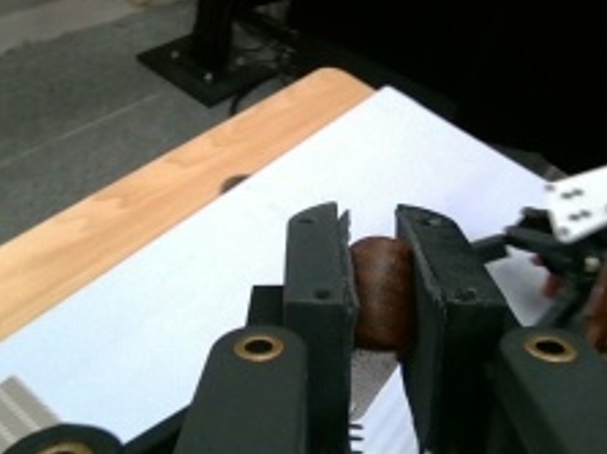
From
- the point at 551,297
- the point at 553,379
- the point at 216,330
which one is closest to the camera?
the point at 553,379

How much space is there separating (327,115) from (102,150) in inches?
39.75

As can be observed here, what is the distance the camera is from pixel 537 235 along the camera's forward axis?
18.38 inches

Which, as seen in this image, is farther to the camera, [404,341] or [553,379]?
[404,341]

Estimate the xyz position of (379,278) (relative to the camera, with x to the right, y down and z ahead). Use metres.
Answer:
(0.012, 0.008, 0.096)

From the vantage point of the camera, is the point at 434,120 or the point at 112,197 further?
the point at 434,120

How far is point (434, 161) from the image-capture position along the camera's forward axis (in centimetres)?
60.1

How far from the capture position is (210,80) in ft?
5.76

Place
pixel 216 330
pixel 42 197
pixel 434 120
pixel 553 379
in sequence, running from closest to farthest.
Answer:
pixel 553 379 < pixel 216 330 < pixel 434 120 < pixel 42 197

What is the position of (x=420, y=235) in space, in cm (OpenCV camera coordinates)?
(1.9, 0.1, 9.8)

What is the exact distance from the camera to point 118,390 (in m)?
0.37

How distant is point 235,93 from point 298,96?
3.642 ft

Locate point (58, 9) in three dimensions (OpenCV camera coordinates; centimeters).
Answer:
(-79.0, -70.3, 191.2)

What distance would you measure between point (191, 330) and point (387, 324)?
1.109 ft

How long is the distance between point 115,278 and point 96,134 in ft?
3.99

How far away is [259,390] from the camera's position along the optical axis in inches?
2.50

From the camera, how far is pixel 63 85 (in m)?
1.65

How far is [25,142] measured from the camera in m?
1.47

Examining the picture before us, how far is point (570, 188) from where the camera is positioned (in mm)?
404

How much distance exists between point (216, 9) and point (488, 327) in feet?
5.68

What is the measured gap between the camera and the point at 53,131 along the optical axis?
4.978 feet

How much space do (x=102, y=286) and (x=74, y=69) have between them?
1.47m

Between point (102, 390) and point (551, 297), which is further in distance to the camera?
point (551, 297)
